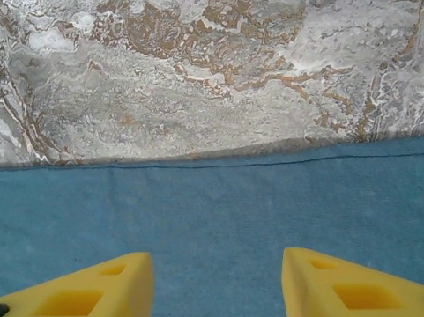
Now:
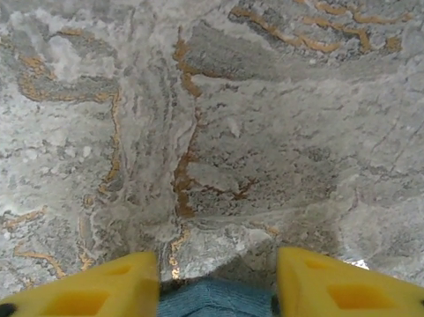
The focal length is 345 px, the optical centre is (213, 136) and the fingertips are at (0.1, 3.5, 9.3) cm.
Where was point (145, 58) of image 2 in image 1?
out of view
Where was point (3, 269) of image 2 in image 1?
[312, 103]
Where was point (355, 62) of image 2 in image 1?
out of view
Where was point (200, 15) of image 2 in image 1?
out of view
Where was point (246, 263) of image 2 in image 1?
out of view
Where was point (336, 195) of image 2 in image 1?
out of view
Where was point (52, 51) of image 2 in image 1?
out of view
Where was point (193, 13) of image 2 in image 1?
out of view
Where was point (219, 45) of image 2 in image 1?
out of view
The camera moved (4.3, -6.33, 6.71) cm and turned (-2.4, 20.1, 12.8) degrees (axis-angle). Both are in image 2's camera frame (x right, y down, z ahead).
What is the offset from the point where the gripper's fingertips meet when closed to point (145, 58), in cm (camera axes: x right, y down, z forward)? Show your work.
Match in image 1: out of view, so can't triangulate
Depth by eye ~ 8.3 cm
Right of the camera = (x - centre x) * depth / focal length = (145 - 213) * 8.3 / 345 = -1.6 cm
Down from the camera = (y - centre y) * depth / focal length = (58 - 136) * 8.3 / 345 = -1.9 cm
From the fingertips = (right, down, depth) - fingertips = (-1.6, -1.9, 8.3) - (0.1, 3.5, 9.3) = (-1.7, -5.4, -1.0) cm
Between the fingers? no
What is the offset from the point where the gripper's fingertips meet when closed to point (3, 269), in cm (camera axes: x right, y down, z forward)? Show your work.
Match in image 1: (312, 103)
Lens distortion: small
Corrected for the turn = (312, 103) rotated by (2.4, -20.1, -12.8) degrees = (178, 82)
Parallax in y = 82 - 269 = -187 px
Pixels from centre = 82 - 136 = -54 px
Depth = (focal length * move down - pixels from centre * move ahead) / parallax = (345 * (-6.33) - (-54) * 6.71) / (-187) = (-2183.85 - (-362.34)) / (-187) = -1821.51 / (-187) = 9.7 cm
Right of the camera = (x - centre x) * depth / focal length = (3 - 213) * 9.7 / 345 = -5.9 cm
Down from the camera = (y - centre y) * depth / focal length = (269 - 136) * 9.7 / 345 = 3.7 cm
From the fingertips = (right, down, depth) - fingertips = (-5.9, 3.7, 9.7) - (0.1, 3.5, 9.3) = (-6.0, 0.2, 0.4) cm
Between the fingers? no
